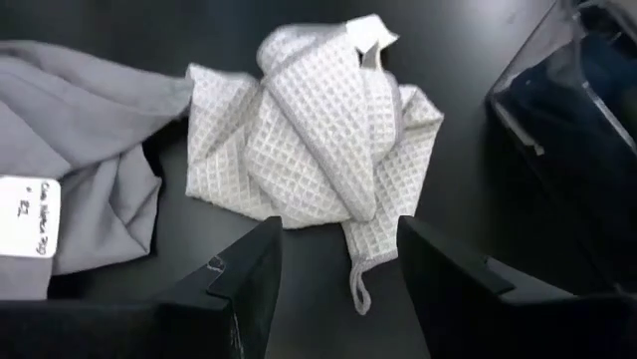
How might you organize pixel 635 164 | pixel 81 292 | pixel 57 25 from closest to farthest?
pixel 635 164 → pixel 81 292 → pixel 57 25

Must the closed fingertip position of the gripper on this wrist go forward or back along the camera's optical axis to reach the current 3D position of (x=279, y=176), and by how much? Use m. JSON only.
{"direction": "forward", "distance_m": 0.114}

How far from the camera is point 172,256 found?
0.768 feet

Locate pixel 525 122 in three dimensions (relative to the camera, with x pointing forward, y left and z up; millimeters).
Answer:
(266, -173, 45)

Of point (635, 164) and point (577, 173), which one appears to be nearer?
point (635, 164)

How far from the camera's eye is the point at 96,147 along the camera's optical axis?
0.230 m

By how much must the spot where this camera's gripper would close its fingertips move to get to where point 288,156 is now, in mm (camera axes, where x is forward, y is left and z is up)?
(115, 30, 32)

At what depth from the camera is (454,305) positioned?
2.84 inches

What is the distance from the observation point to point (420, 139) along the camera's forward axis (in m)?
0.259

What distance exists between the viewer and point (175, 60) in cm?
29.0

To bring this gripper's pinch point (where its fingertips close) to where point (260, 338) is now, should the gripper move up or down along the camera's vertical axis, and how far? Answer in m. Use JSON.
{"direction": "down", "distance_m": 0.020}

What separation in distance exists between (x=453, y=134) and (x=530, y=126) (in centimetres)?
6.0

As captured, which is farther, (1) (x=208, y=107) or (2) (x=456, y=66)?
(2) (x=456, y=66)

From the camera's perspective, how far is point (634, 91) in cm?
20.3

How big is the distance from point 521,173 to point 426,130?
8.9cm

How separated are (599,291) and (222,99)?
322 millimetres

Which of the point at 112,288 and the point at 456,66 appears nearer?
the point at 112,288

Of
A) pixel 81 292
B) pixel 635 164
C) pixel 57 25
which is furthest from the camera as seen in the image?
pixel 57 25

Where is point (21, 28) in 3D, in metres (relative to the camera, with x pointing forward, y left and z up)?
(0.293, 0.270, 0.135)

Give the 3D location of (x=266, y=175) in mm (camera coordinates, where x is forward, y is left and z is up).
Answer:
(225, 35, 1)

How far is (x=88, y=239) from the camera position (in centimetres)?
21.4

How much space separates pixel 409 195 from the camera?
240 millimetres

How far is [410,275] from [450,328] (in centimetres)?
2.2

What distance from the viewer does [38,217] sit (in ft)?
0.672

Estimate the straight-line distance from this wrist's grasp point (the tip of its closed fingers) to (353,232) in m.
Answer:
0.123

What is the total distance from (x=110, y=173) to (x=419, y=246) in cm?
22.7

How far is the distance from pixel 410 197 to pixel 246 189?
122 mm
